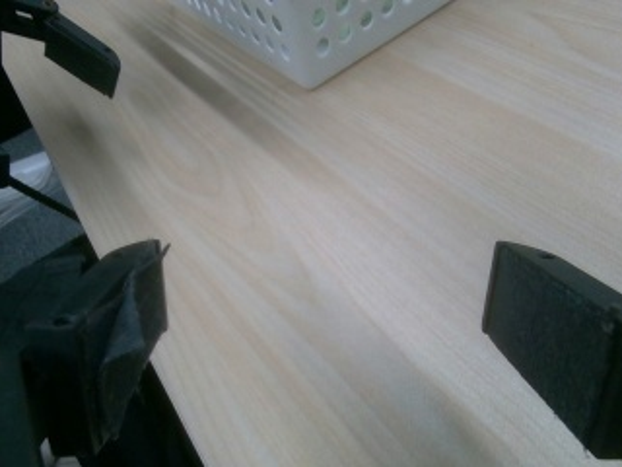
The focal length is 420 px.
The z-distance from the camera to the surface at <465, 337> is 14.1 centimetres.
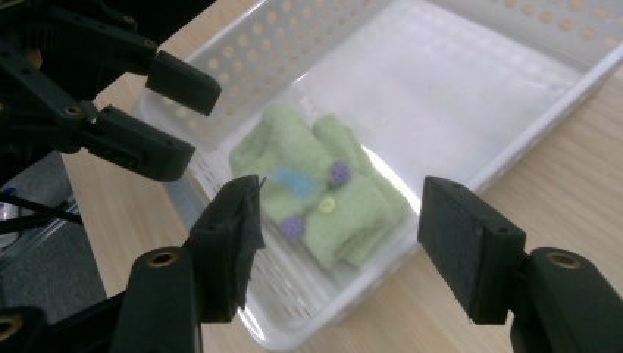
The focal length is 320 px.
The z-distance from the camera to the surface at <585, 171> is 20.1 centimetres.
